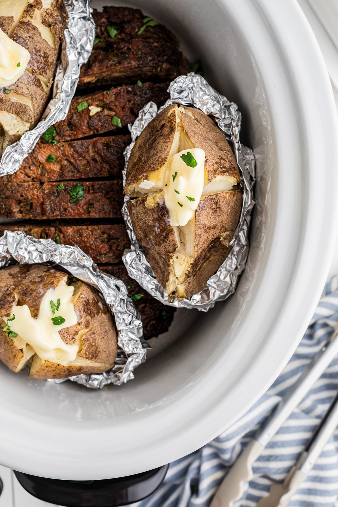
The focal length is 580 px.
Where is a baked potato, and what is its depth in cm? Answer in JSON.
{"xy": [183, 198], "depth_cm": 32.2}
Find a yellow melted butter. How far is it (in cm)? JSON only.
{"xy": [46, 327], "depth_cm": 34.1}
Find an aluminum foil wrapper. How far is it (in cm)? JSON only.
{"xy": [246, 166], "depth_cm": 36.0}
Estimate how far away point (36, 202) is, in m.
0.383
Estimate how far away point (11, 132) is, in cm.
36.2
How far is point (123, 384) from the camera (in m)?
0.392
